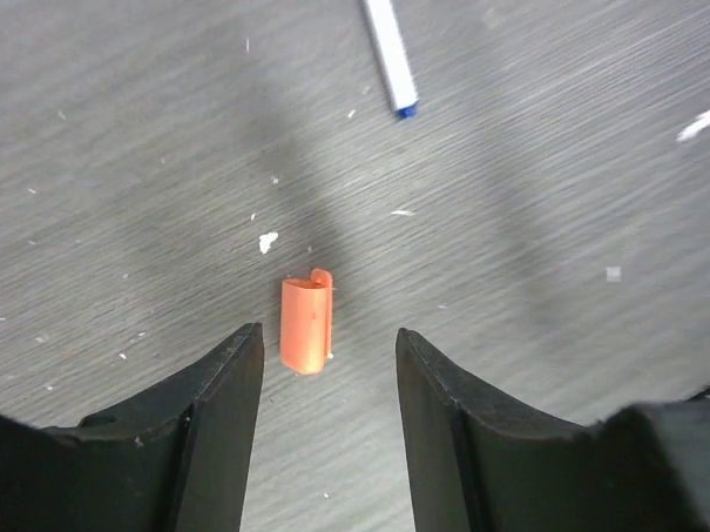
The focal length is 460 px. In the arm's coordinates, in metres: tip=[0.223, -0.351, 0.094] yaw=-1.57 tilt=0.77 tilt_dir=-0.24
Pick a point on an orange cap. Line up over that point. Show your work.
Orange cap: pixel (306, 298)
Spot straight below the gripper: (304, 307)
Gap right in the image: about 0.001 m
Gap up in the image: about 0.004 m
Image right, in the arm's axes = (cos(yaw), sin(yaw)) = (cos(-1.57), sin(-1.57)) = (0.001, -1.000)
Image up, in the arm's axes = (-sin(yaw), cos(yaw)) = (1.000, 0.001)
Move = gap right * image right + gap up * image up = 0.001 * (0.001, -1.000) + 0.004 * (1.000, 0.001) = (0.004, -0.001) m
Goal = tip + move = (0.223, -0.351) + (0.004, -0.001) = (0.227, -0.352) m
Distance to move = sqrt(0.004^2 + (-0.001)^2) = 0.004 m
Lined up to begin with (within 0.02 m)? 0.004 < 0.02, so yes
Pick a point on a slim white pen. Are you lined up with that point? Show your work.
Slim white pen: pixel (387, 40)
Spot straight below the gripper: (304, 307)
Gap right in the image: about 0.037 m
Gap up in the image: about 0.113 m
Image right, in the arm's axes = (cos(yaw), sin(yaw)) = (cos(-1.57), sin(-1.57)) = (0.001, -1.000)
Image up, in the arm's axes = (-sin(yaw), cos(yaw)) = (1.000, 0.001)
Move = gap right * image right + gap up * image up = 0.037 * (0.001, -1.000) + 0.113 * (1.000, 0.001) = (0.113, -0.037) m
Goal = tip + move = (0.223, -0.351) + (0.113, -0.037) = (0.336, -0.388) m
Distance to move = sqrt(0.113^2 + (-0.037)^2) = 0.119 m
Lined up (within 0.02 m)? 0.119 >= 0.02, so no
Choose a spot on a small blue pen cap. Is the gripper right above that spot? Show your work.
Small blue pen cap: pixel (406, 112)
Spot straight below the gripper: (304, 307)
Gap right in the image: about 0.047 m
Gap up in the image: about 0.085 m
Image right, in the arm's axes = (cos(yaw), sin(yaw)) = (cos(-1.57), sin(-1.57)) = (0.001, -1.000)
Image up, in the arm's axes = (-sin(yaw), cos(yaw)) = (1.000, 0.001)
Move = gap right * image right + gap up * image up = 0.047 * (0.001, -1.000) + 0.085 * (1.000, 0.001) = (0.085, -0.047) m
Goal = tip + move = (0.223, -0.351) + (0.085, -0.047) = (0.308, -0.398) m
Distance to move = sqrt(0.085^2 + (-0.047)^2) = 0.097 m
Lined up (within 0.02 m)? 0.097 >= 0.02, so no
